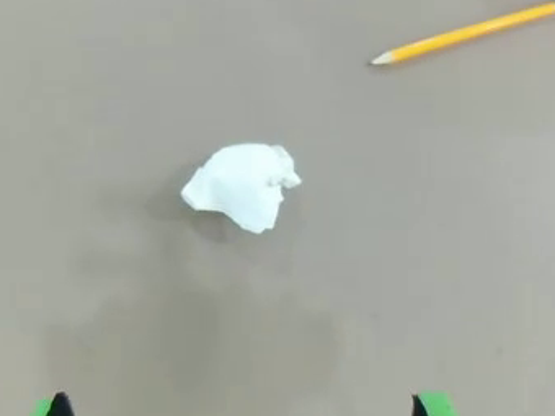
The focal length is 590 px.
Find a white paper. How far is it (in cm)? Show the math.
Location: (242, 181)
Endpoints: (208, 160), (279, 203)
Size in pixels = √((279 − 208)² + (203 − 160)²) = 83 px
Actual size ≈ 4.4 cm
Depth = focal length × actual size ÷ size in pixels = 590 × 4.4 ÷ 83 = 31.3 cm
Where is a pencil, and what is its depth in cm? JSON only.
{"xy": [542, 10], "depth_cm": 37.1}
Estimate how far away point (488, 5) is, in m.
0.37
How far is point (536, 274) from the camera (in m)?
0.36
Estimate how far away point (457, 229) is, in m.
0.36
